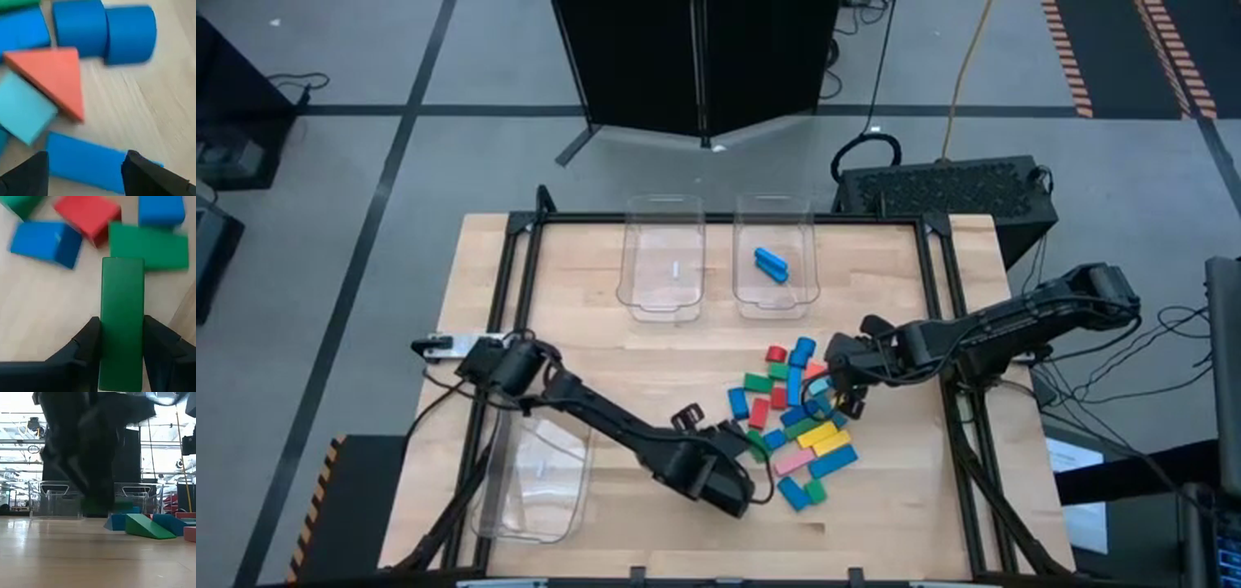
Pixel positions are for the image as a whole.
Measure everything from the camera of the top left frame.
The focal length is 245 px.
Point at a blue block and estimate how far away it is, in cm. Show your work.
Location: (86, 162)
Edge pixels: (81, 182), (91, 142)
Span in the image = sqrt((91 - 81)**2 + (182 - 142)**2) = 41 px
True span ~ 2.5 cm
Depth = focal length * true span / span in the image = 245 * 2.5 / 41 = 14.9 cm
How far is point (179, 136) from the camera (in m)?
0.169
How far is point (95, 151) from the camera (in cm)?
14.9
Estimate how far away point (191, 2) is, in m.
0.174
